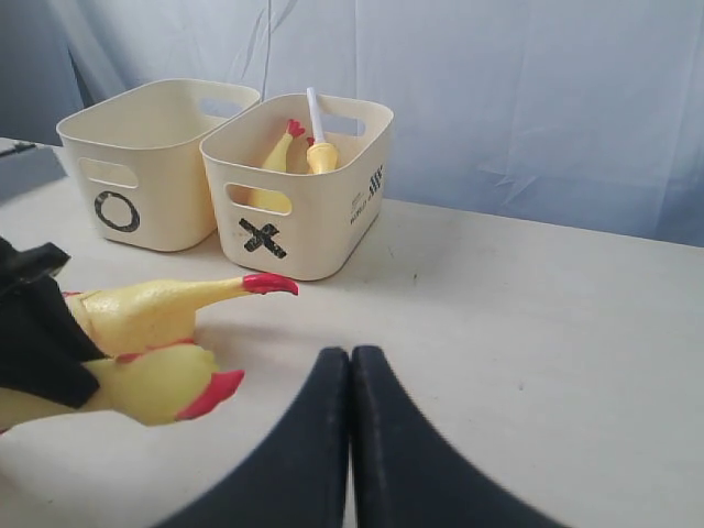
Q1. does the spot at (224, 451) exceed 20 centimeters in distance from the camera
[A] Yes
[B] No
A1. [A]

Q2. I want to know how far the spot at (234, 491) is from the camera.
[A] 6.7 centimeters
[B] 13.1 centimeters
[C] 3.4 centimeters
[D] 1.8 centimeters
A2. [A]

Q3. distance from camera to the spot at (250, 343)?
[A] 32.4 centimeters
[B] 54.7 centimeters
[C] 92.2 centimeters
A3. [B]

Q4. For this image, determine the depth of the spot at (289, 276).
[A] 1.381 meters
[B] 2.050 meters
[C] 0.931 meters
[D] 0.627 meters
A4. [D]

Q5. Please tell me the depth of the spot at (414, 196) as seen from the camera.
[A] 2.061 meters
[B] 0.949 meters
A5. [B]

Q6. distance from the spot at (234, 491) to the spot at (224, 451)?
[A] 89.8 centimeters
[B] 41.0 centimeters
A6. [B]

